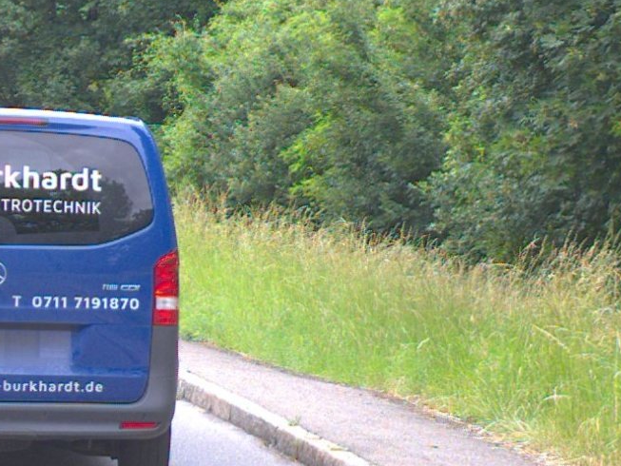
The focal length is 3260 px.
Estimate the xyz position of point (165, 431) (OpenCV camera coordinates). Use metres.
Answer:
(-0.66, 0.90, 14.92)

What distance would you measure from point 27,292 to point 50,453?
733 mm

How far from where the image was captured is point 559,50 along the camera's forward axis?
29052 mm

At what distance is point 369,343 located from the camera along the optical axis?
1176 inches

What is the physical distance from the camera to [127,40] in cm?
6226

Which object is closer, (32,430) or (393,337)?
(32,430)

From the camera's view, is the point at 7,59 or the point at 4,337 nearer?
the point at 4,337

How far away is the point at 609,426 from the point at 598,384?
0.27 m

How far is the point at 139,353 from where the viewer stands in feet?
48.8

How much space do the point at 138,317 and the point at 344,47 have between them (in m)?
29.0

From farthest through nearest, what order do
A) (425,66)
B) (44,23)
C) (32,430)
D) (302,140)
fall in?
(44,23) > (302,140) > (425,66) > (32,430)

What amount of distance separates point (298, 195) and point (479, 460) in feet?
80.5

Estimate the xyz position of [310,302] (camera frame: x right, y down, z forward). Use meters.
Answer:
(0.00, 0.70, 32.85)

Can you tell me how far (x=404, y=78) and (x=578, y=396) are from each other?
20022mm

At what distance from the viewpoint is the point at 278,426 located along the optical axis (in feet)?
65.9

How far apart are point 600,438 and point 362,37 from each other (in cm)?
2091

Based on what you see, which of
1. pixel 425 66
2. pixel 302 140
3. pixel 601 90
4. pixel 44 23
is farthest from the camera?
pixel 44 23

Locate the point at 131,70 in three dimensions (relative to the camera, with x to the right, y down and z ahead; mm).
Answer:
(-3458, -3116, 63002)

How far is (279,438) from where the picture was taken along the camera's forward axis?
65.5 ft

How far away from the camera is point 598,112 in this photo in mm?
27905

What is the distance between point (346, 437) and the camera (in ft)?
61.5

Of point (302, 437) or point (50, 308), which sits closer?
point (50, 308)

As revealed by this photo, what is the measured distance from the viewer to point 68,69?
61.0 m
